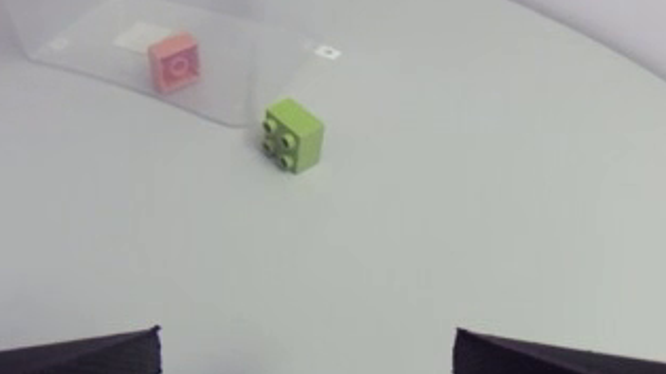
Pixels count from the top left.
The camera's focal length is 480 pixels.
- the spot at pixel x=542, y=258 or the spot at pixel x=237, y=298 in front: spot at pixel x=237, y=298
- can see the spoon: no
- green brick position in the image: x=292, y=136
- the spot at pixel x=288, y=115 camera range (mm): 276
